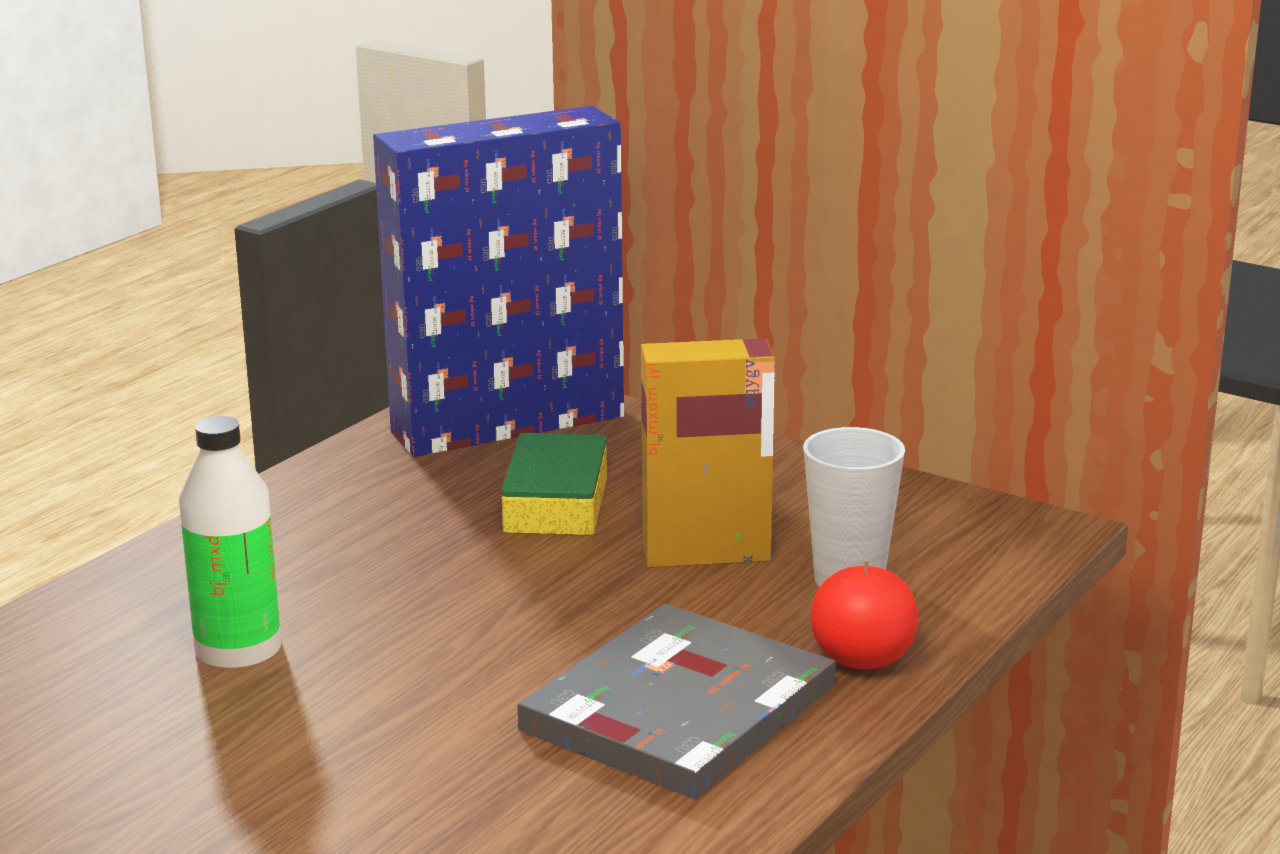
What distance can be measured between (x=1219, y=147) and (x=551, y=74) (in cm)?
355.2

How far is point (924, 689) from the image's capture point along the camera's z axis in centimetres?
148.0

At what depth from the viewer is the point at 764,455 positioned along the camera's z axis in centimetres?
161.9

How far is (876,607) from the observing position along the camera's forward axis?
146.8cm

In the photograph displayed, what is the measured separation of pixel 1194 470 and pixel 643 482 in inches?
19.54

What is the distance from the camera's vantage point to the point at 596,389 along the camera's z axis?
1.890m

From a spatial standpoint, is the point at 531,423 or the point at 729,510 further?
the point at 531,423

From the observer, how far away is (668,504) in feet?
5.339

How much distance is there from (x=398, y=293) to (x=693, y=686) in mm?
508

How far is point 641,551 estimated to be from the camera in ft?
5.490

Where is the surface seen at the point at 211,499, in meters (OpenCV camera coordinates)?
(-0.293, 0.050, 1.466)

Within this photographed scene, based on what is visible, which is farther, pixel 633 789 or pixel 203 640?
pixel 203 640

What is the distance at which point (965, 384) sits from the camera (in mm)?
1915

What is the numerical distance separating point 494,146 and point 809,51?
1.027 ft

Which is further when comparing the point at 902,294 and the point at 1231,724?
the point at 1231,724

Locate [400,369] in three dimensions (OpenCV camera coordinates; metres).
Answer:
(-0.204, -0.049, 1.824)

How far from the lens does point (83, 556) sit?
3268 millimetres
